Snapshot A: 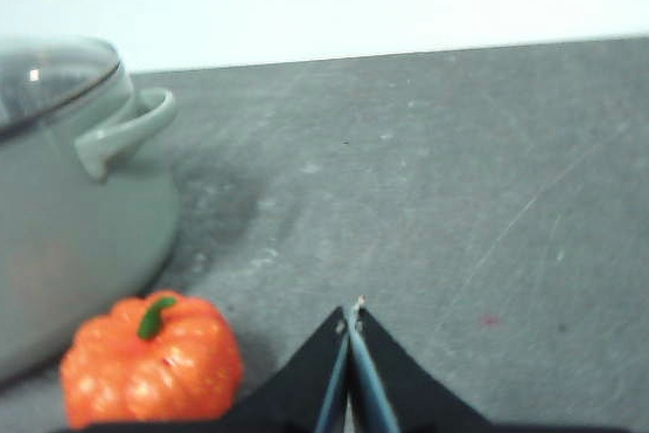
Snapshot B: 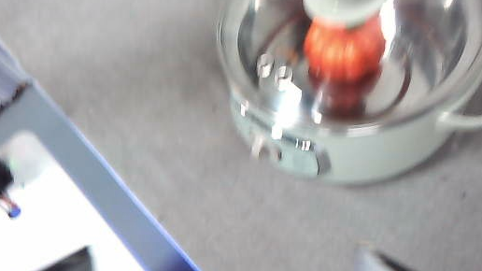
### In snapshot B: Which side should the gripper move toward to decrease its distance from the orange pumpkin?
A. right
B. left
A.

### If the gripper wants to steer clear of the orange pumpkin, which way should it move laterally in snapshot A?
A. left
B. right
B.

